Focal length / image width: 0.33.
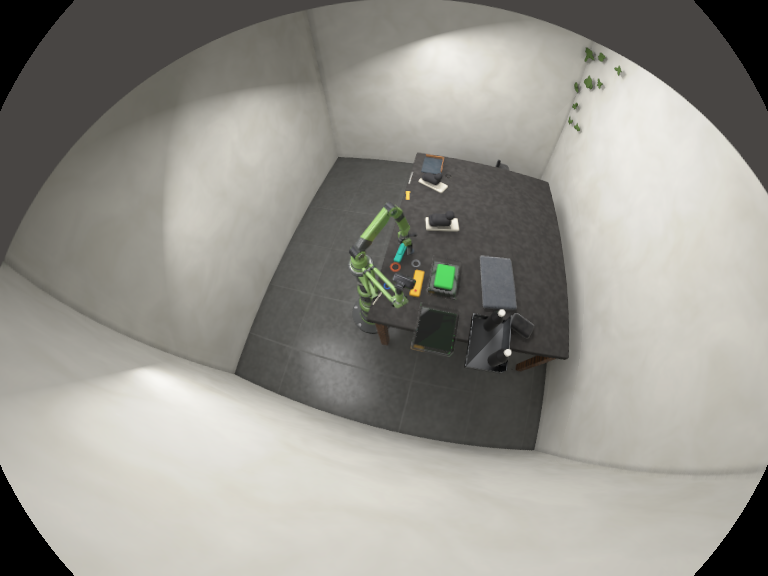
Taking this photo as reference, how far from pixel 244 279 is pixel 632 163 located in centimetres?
352.9

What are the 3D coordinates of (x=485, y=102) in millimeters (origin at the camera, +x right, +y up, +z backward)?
(1206, 2205, -2299)

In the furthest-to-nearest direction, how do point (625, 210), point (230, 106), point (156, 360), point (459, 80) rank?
point (459, 80) > point (230, 106) > point (625, 210) > point (156, 360)

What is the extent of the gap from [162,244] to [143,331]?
0.62 metres

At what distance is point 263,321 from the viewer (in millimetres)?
2535

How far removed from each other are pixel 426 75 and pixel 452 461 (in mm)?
3564

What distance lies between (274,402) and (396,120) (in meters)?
3.45

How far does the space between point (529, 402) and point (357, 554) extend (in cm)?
237.6

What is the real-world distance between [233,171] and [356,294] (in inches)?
66.63

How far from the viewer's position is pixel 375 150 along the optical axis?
11.266ft

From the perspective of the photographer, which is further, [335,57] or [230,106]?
[335,57]

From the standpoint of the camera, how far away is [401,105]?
2.66 metres

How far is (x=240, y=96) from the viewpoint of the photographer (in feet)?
4.83

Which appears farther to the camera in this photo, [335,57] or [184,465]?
[335,57]

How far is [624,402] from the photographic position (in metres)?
0.94

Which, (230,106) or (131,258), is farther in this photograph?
(230,106)

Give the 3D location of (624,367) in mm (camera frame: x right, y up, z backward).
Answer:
(1522, -503, -1043)

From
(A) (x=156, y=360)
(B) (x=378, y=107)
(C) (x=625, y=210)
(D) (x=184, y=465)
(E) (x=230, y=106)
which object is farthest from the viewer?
(B) (x=378, y=107)

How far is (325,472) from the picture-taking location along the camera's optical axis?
0.60 meters

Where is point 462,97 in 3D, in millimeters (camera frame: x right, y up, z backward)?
(933, 2264, -2338)

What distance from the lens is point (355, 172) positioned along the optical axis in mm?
3469

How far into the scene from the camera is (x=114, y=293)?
0.92 meters

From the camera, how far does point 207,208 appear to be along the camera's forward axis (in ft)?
5.26
